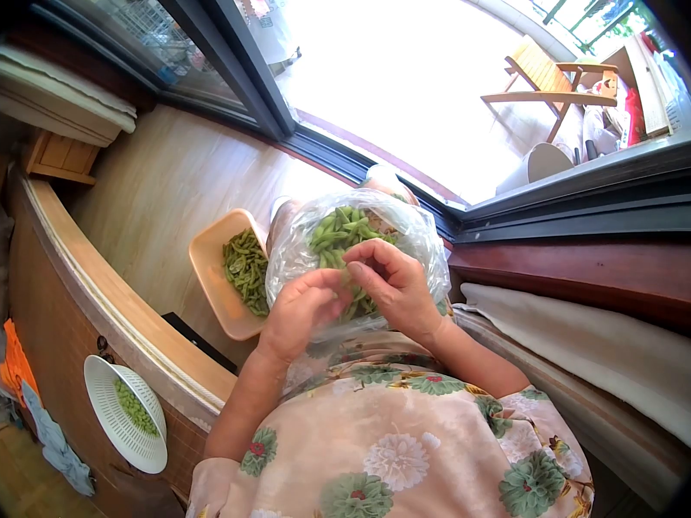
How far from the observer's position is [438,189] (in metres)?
0.830

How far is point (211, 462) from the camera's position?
226mm

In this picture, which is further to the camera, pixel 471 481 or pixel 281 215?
pixel 281 215

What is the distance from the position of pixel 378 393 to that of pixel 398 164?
775 mm

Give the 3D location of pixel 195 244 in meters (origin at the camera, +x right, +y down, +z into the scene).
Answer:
(-0.426, -0.048, 0.670)

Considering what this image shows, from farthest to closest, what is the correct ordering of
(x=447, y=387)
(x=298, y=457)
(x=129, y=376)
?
(x=129, y=376)
(x=447, y=387)
(x=298, y=457)

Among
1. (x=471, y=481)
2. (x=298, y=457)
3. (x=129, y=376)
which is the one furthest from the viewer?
(x=129, y=376)

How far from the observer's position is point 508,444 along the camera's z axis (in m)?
0.169

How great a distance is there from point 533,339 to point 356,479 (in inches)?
15.31

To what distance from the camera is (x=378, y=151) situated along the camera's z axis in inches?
33.77

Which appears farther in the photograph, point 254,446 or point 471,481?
point 254,446

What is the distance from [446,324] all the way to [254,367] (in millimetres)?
225

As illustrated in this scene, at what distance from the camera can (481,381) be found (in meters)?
0.278

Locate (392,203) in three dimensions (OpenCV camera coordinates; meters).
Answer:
(0.065, -0.078, 0.363)

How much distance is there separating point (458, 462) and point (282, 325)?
223 millimetres

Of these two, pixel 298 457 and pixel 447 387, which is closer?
pixel 298 457

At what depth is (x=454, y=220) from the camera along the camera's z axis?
877 millimetres

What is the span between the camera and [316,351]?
37.5 centimetres

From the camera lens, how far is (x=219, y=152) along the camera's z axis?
35.15 inches

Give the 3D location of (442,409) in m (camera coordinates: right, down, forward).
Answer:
(0.092, 0.137, 0.204)

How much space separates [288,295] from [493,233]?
0.552m

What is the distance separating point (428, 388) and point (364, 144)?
32.05 inches

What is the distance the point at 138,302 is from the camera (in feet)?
1.791
